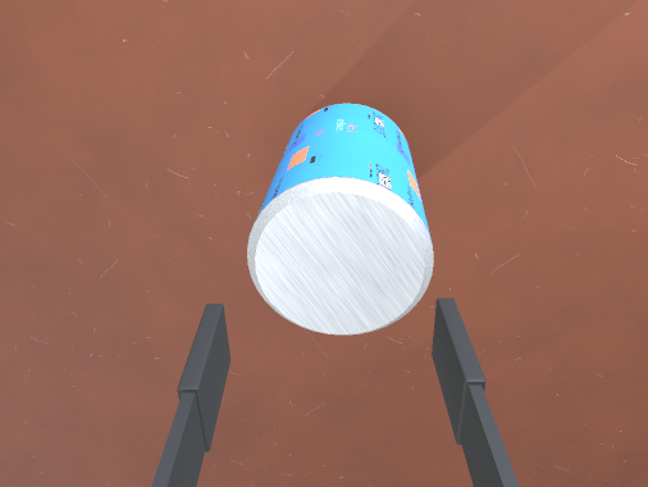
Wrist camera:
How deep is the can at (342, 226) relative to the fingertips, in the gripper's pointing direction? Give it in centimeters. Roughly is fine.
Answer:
I'd say 4 cm.
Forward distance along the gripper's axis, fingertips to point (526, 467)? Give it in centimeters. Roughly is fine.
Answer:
14 cm forward.
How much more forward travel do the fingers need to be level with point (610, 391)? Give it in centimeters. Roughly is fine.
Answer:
Point (610, 391) is 13 cm ahead.
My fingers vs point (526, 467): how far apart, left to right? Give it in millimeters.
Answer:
Probably 160 mm right.
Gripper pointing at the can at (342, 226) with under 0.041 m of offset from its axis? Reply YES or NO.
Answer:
YES
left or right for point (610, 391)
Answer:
right
